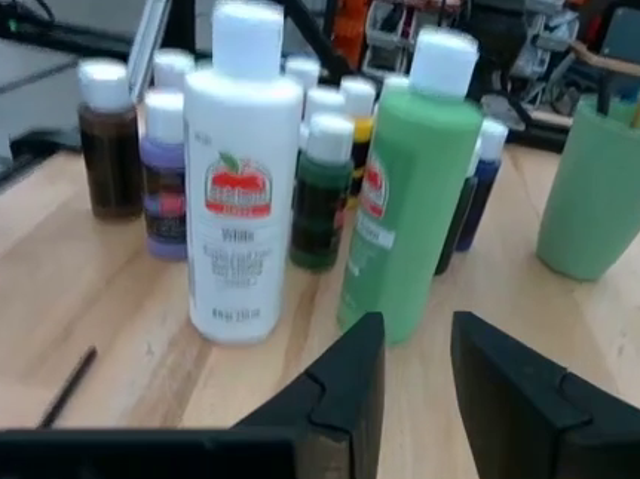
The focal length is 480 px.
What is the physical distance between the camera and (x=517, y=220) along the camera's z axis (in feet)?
1.399

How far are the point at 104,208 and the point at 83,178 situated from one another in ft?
0.218

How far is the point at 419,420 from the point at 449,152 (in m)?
0.132

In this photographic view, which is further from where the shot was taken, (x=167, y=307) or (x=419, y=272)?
(x=167, y=307)

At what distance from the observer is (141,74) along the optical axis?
53.4 centimetres

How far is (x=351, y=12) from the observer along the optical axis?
234.3 cm

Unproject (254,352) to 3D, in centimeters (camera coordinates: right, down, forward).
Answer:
(-3.4, 6.0, 26.1)

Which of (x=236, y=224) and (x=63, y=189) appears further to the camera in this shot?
(x=63, y=189)

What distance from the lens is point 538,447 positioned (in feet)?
0.194

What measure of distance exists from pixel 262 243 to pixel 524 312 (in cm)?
19.5

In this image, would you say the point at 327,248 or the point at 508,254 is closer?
the point at 327,248

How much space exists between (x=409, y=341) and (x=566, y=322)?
12.0cm

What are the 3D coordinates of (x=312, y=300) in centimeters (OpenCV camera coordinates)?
(-0.4, 3.8, 30.1)

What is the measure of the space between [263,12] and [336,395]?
6.58 inches

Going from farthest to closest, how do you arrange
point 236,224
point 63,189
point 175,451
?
point 63,189, point 236,224, point 175,451

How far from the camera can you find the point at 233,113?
0.191 metres

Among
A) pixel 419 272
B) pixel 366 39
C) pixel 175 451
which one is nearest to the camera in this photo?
pixel 175 451

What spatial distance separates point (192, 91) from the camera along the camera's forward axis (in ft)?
0.637

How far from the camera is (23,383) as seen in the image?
23.0cm

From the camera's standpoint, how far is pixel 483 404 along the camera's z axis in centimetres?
7.9

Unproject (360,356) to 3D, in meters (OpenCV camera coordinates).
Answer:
(0.007, 0.020, 0.080)

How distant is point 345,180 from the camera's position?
29.2 cm

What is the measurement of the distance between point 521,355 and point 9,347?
9.85 inches
